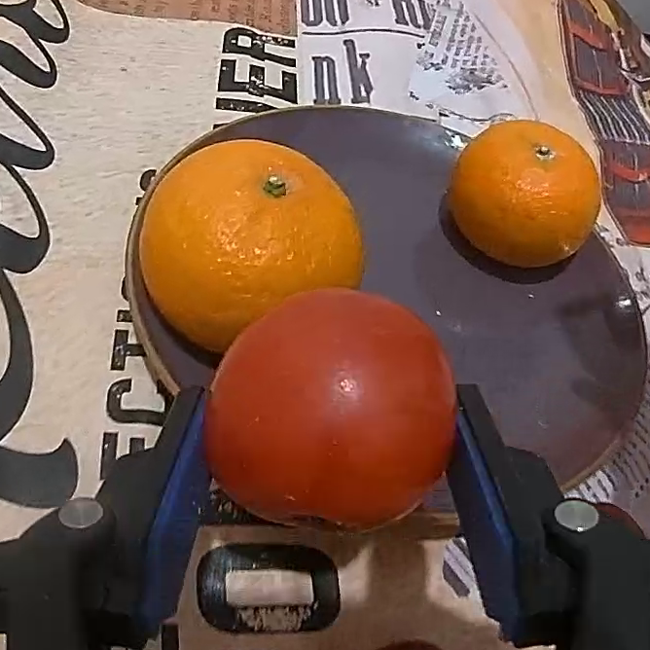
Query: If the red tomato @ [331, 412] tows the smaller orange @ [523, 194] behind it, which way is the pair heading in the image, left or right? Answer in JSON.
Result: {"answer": "left"}
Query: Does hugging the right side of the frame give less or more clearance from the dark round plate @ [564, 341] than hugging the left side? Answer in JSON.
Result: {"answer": "less"}
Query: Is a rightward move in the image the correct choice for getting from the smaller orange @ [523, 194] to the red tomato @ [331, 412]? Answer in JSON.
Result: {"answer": "no"}
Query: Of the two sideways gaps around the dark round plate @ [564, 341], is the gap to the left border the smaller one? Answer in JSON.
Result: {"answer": "no"}
